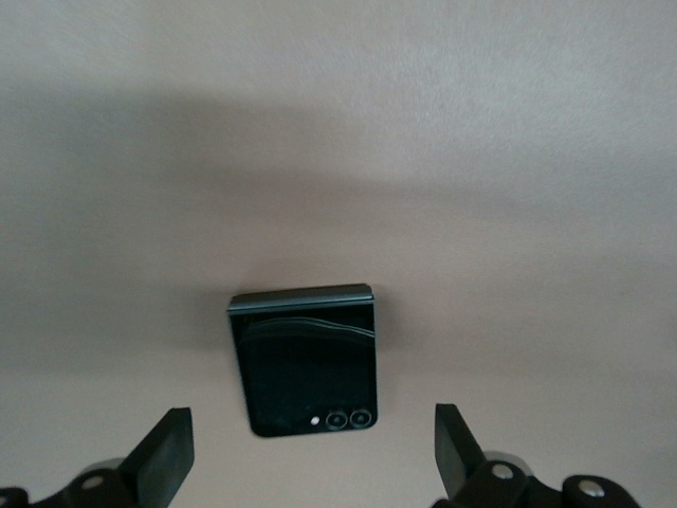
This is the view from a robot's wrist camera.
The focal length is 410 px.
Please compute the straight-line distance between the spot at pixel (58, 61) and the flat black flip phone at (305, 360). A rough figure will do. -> ~0.17 metres
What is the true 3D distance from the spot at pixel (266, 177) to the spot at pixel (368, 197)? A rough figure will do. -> ~0.05 metres
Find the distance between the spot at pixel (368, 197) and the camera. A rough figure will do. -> ~0.20 metres
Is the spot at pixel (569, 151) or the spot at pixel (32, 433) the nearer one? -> the spot at pixel (569, 151)
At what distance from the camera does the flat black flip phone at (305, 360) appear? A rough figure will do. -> ~0.21 metres
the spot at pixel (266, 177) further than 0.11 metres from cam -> yes
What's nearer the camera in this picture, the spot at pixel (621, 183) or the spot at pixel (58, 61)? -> the spot at pixel (58, 61)
